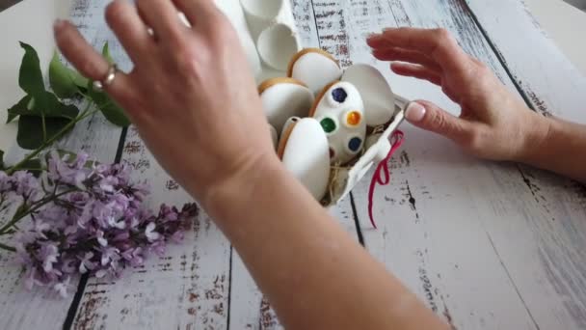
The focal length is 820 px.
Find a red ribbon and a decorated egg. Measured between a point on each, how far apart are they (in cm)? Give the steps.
Red ribbon: pixel (384, 171), depth ≈ 66.8 cm
Decorated egg: pixel (341, 120), depth ≈ 61.8 cm
Difference across the image ≈ 5.4 cm
Depth difference = 66.8 − 61.8 = 5.0 cm
Straight-line distance = √(difference across the image² + depth difference²) = √(5.4² + 5.0²) = 7.4 cm
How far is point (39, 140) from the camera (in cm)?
68.0
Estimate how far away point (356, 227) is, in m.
0.636
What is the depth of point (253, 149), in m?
0.514
